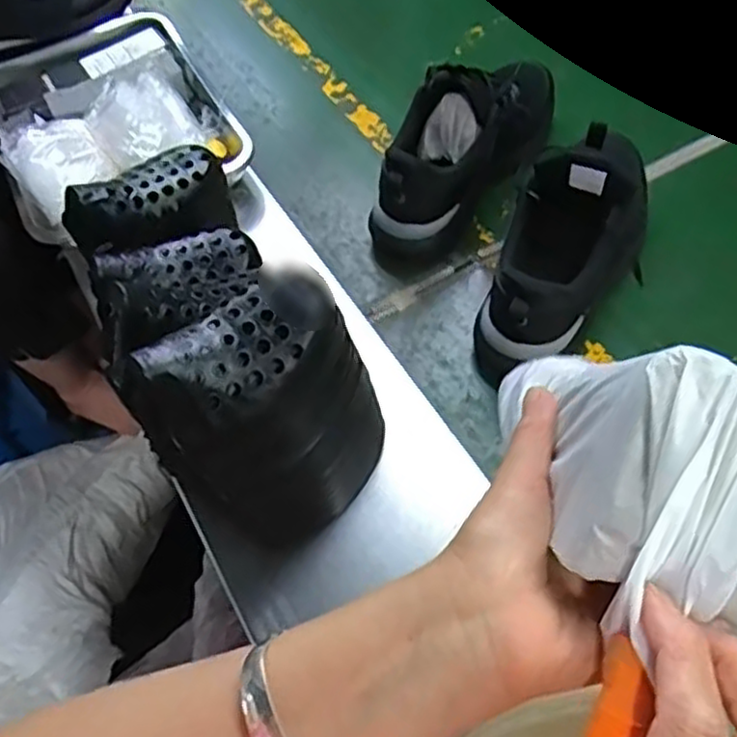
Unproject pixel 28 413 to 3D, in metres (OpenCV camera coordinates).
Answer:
(-0.568, 0.075, 1.180)

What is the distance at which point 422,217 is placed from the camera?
2.427 feet

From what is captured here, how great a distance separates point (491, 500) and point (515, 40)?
86.8cm

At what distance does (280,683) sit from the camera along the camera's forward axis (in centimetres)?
24.6

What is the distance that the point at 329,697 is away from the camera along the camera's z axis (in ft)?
0.79

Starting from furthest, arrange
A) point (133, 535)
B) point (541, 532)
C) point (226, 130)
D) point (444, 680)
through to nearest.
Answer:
point (133, 535)
point (226, 130)
point (541, 532)
point (444, 680)

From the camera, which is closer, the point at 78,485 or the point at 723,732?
the point at 723,732

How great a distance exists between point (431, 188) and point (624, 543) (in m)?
0.55

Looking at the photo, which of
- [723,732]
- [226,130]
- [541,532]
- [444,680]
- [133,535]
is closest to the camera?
[723,732]

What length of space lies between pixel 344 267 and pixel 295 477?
1.002 feet

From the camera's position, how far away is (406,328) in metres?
0.73

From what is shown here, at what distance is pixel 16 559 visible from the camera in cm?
90.6

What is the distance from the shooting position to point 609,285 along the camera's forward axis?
0.70 metres

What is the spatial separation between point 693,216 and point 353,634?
69.4 cm

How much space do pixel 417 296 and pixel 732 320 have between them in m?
0.32

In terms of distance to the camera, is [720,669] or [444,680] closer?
[720,669]

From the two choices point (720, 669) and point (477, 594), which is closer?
point (720, 669)

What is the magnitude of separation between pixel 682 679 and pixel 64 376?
92.1 centimetres

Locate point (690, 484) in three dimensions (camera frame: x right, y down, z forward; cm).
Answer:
(10.5, 3.8, 23.1)

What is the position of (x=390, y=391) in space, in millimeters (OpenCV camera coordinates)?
(21, 22, 681)

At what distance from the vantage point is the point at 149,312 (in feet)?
1.59

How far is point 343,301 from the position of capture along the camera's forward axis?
0.73 metres

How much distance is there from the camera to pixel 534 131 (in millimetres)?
836
